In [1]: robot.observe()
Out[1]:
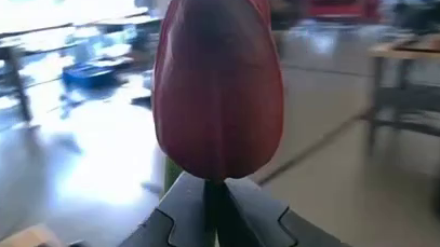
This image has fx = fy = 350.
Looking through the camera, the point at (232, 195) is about 0.08 m away.
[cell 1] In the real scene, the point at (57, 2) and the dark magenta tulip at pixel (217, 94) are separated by 5.04 m, point to point.
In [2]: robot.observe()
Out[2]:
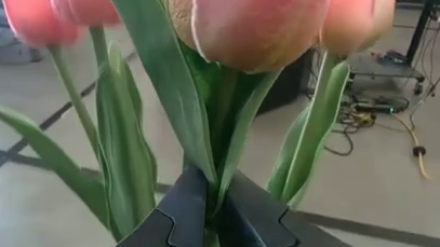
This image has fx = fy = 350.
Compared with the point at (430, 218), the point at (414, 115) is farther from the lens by 0.84 m.
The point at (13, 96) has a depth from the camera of 2.37 m.
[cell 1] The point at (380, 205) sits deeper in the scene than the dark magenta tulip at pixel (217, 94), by 2.16 m.
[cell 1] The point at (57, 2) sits 4.37 m from the camera.
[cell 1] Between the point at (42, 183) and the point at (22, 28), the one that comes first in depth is the point at (42, 183).
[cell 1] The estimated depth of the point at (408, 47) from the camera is 2.42 m.
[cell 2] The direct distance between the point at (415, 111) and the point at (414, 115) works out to 0.06 m.
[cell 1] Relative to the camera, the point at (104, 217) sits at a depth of 2.18 m.
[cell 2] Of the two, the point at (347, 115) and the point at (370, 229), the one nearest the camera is the point at (370, 229).
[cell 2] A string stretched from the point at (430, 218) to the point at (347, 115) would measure 0.92 m.
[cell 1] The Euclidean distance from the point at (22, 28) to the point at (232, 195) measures 4.87 m.
